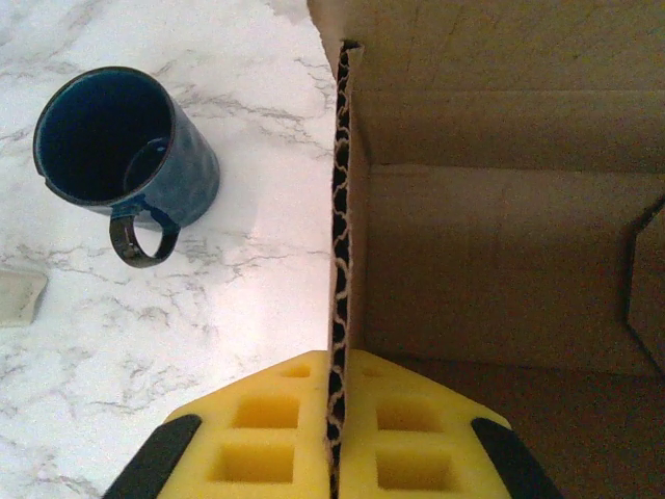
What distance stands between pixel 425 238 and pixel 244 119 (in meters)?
0.194

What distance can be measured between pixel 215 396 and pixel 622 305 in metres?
0.217

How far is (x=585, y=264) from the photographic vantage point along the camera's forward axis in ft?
0.680

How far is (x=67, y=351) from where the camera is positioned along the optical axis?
30.5cm

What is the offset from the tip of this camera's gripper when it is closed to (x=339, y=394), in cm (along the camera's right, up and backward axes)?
(0.0, 0.7, 3.2)

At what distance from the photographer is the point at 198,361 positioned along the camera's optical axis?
29.3 centimetres

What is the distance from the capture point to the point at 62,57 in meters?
0.356

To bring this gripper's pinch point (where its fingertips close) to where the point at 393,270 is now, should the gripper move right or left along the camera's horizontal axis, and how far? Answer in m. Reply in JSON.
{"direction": "right", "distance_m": 0.031}

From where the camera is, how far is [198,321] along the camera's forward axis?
11.76 inches

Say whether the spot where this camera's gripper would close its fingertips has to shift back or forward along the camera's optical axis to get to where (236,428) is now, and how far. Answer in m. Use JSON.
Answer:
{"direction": "back", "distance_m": 0.033}

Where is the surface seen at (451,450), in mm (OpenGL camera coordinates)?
(17, -28, -57)

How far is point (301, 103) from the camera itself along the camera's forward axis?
12.76 inches

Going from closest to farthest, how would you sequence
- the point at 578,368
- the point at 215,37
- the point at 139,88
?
the point at 578,368 < the point at 139,88 < the point at 215,37

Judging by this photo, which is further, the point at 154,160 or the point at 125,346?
the point at 154,160

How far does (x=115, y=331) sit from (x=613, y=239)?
32.8 centimetres

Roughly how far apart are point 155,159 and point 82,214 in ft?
0.245

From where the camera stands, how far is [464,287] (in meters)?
0.211

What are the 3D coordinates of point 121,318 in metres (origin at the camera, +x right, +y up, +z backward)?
(-0.159, -0.054, -0.305)

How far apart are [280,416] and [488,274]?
0.543ft

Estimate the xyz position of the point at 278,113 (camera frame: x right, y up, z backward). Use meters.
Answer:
(-0.042, 0.107, -0.324)

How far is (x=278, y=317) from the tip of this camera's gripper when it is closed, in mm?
203

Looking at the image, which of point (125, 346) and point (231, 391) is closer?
point (231, 391)

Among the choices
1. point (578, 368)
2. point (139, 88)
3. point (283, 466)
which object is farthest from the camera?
point (139, 88)

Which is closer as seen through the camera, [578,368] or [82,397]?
[578,368]

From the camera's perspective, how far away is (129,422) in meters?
0.290

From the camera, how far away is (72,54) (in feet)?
1.168

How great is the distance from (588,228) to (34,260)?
1.267 ft
